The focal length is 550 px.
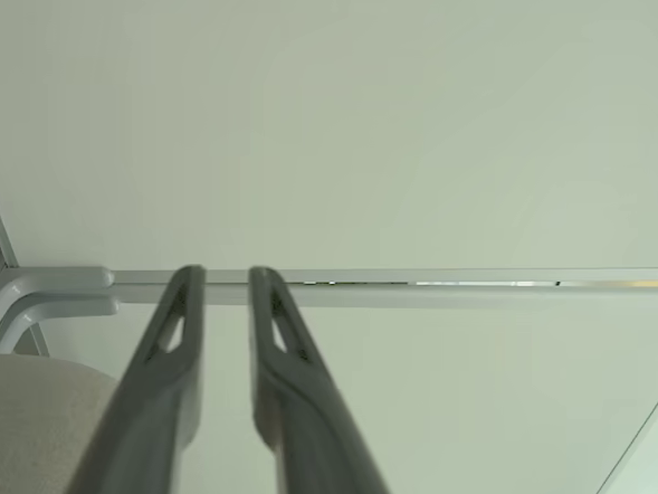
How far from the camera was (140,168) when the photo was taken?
73.8 cm

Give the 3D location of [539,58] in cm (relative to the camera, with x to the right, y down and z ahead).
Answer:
(24.1, -22.1, 70.8)

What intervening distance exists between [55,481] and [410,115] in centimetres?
59.5

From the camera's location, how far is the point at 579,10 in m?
0.68

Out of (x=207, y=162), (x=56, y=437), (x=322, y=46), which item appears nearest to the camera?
(x=56, y=437)

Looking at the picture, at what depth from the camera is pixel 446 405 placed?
3.610 ft

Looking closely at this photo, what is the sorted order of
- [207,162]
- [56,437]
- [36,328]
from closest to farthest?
1. [56,437]
2. [207,162]
3. [36,328]

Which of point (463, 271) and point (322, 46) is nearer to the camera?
point (322, 46)

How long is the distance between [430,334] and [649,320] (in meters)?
0.34

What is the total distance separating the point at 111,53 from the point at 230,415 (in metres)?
0.72

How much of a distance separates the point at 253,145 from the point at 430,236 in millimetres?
300

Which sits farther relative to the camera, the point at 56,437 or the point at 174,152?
the point at 174,152

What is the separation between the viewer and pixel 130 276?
85.3 centimetres

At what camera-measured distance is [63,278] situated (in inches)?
32.52

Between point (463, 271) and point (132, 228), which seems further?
point (463, 271)

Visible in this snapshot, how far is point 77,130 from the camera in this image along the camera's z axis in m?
0.69

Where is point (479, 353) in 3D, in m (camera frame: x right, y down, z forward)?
(0.254, 0.185, 1.019)

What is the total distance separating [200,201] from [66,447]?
0.38 m

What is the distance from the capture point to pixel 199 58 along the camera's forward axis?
65.8 centimetres

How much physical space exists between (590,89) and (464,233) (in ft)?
0.78

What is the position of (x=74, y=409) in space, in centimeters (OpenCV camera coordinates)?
(-28.8, 18.8, 58.3)

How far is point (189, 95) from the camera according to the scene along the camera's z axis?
68.4 cm

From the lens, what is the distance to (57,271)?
825 mm
